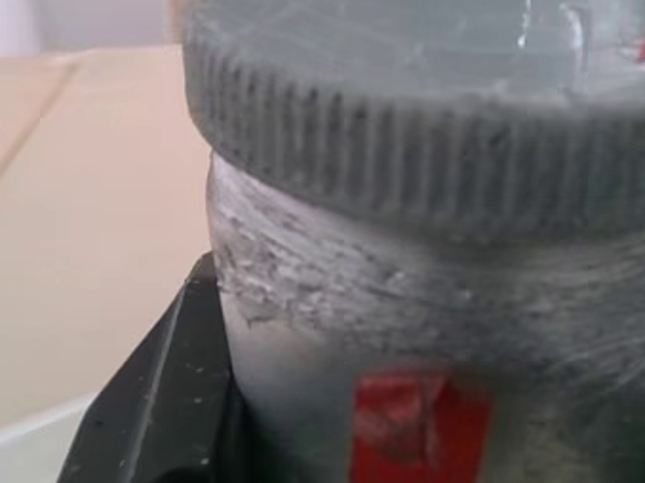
distance camera to point (250, 447) - 6.8 cm.
point (124, 381) vs point (23, 175) closest - Point (124, 381).
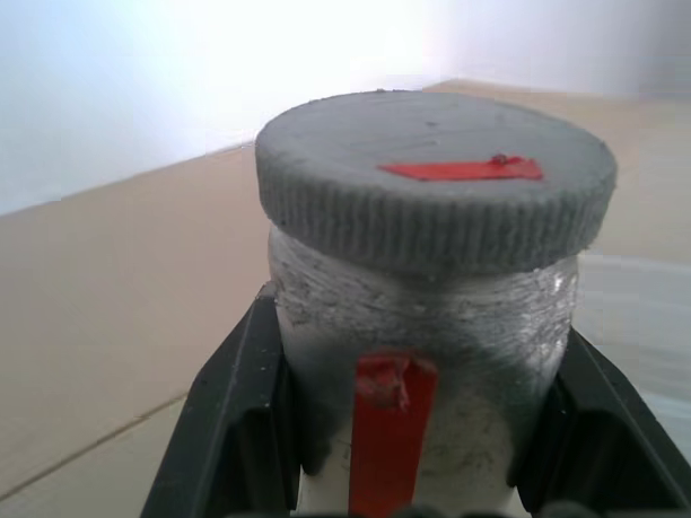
distance camera to point (586, 342) - 7.1 cm.
point (383, 114) vs point (26, 208) closest - Point (383, 114).
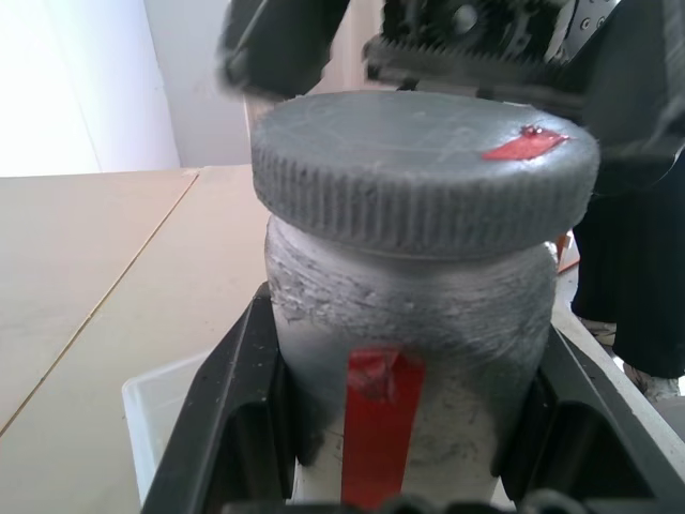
distance camera to the jar at (407, 312) - 5.3 cm.
